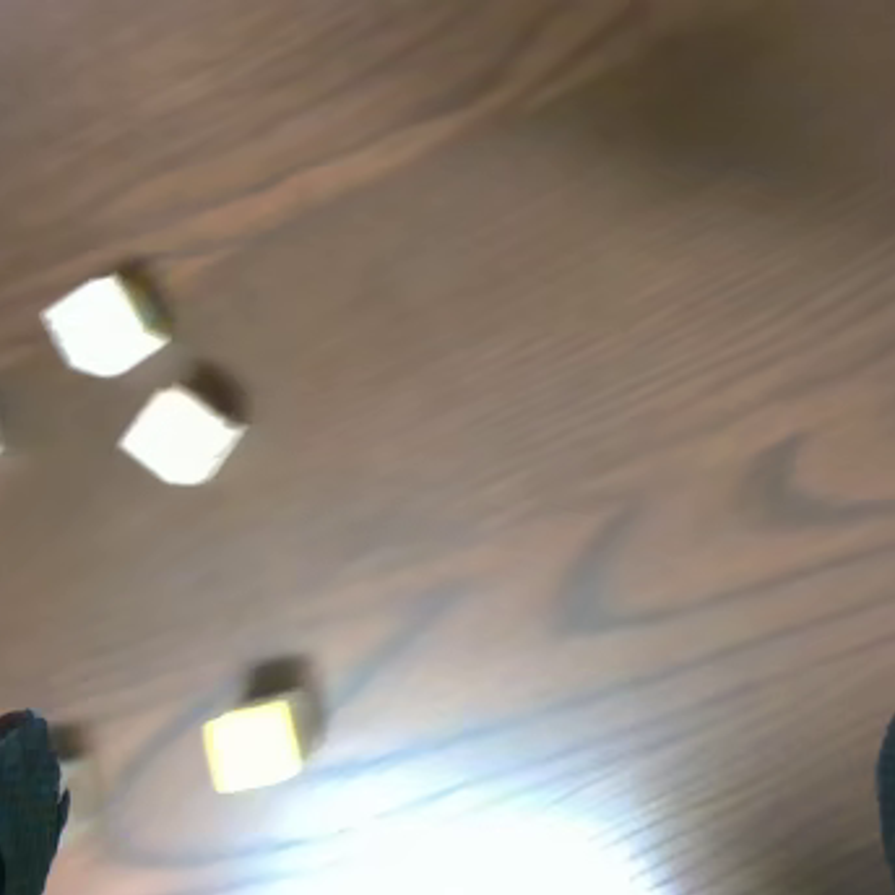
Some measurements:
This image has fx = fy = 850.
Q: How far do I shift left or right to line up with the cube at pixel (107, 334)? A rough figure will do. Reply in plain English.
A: The lateral move that lines the hand up with the cube at pixel (107, 334) is 0.15 m to the left.
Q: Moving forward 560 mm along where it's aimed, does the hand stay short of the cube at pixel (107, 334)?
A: no
